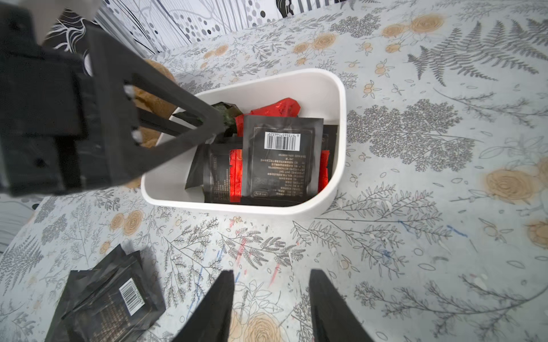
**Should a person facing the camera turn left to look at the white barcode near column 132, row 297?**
no

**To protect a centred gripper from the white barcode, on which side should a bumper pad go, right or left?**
left

